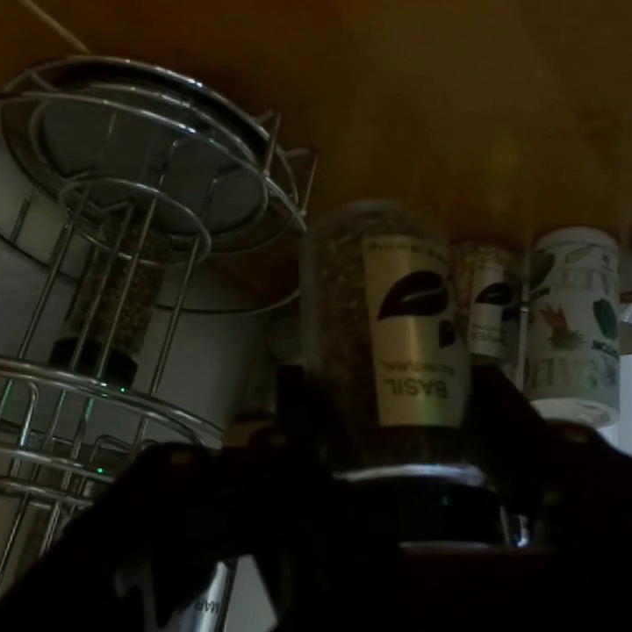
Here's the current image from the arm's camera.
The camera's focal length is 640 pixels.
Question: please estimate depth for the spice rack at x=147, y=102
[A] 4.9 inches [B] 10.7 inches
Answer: [B]

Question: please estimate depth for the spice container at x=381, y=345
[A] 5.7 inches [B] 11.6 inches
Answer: [A]

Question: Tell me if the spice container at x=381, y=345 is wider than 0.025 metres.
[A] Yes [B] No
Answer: [A]

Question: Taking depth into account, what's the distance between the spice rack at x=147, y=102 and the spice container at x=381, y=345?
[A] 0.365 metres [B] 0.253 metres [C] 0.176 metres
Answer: [C]

